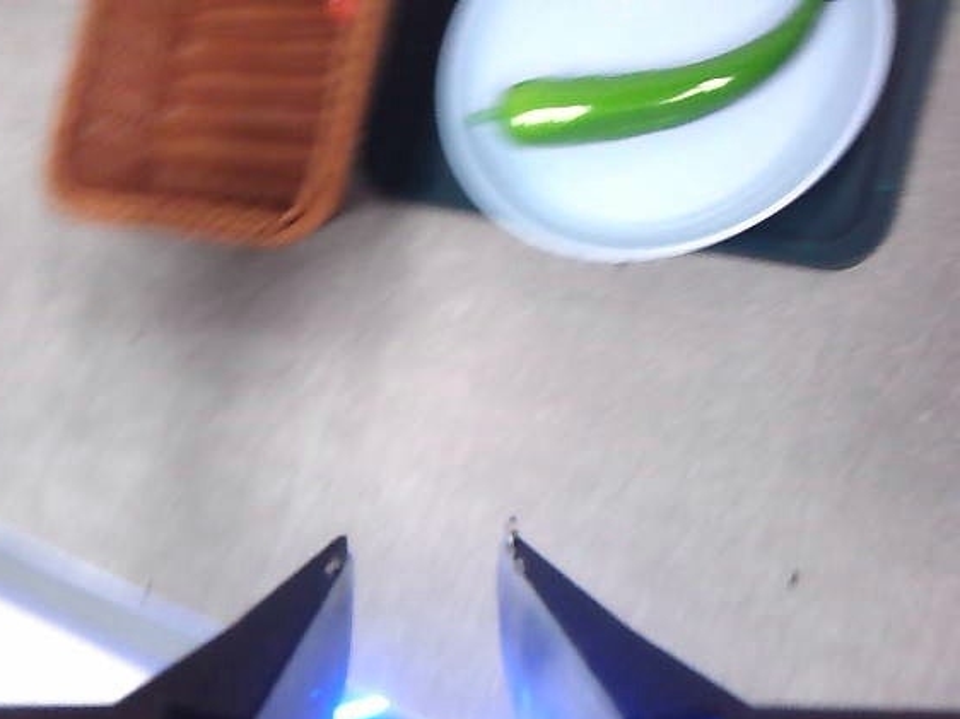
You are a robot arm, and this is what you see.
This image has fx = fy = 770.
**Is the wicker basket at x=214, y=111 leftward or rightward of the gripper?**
left

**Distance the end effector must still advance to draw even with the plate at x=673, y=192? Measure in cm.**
28.1 cm

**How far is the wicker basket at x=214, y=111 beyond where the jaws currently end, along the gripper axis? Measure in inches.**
16.0 in

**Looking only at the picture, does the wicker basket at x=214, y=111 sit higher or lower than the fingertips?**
higher

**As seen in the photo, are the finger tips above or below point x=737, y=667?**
above

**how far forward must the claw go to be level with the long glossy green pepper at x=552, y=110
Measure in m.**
0.291 m

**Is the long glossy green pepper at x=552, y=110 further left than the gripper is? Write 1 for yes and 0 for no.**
0

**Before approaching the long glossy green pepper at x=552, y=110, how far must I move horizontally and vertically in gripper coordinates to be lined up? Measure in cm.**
right: 6.0 cm, up: 7.1 cm

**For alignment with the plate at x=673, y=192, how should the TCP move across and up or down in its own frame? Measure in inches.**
right: 4.7 in, up: 1.3 in

